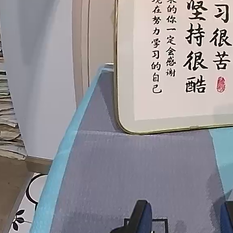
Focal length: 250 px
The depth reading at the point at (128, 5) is 269 millimetres.
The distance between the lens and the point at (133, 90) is 289 millimetres.
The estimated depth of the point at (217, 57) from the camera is 292 millimetres.
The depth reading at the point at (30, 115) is 779 millimetres.
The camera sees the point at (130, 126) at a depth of 296 millimetres.
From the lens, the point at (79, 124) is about 316 millimetres away.
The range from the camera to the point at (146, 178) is 247 millimetres.
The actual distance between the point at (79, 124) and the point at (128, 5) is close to 155 millimetres.
